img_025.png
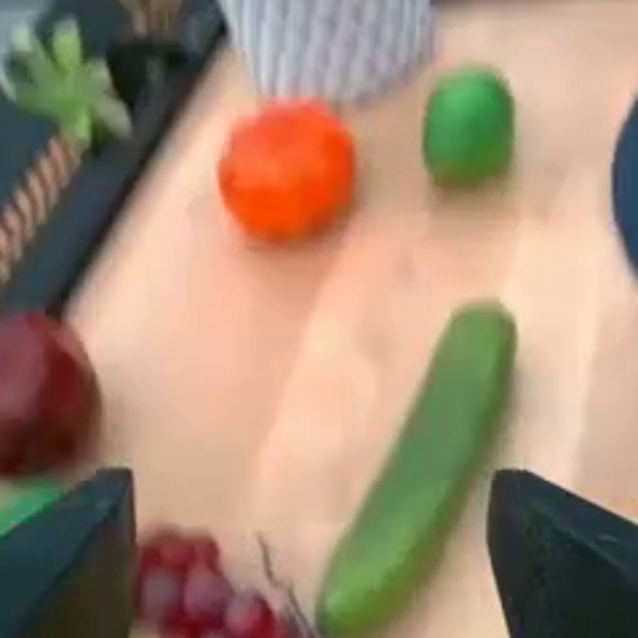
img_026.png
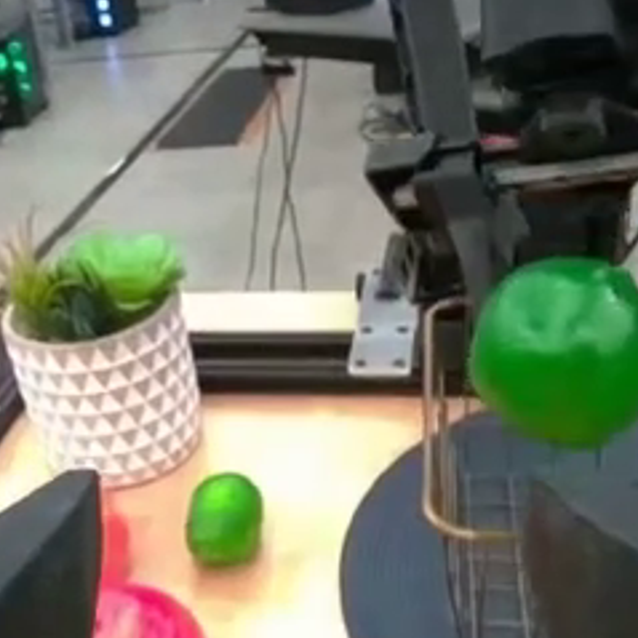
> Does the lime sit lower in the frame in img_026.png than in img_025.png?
yes
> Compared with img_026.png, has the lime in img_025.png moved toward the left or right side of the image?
right
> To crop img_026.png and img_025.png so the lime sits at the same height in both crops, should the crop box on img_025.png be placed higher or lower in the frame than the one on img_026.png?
higher
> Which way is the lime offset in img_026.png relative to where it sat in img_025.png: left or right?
left
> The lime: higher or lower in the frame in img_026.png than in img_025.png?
lower
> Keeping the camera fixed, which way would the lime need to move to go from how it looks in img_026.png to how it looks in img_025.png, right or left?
right
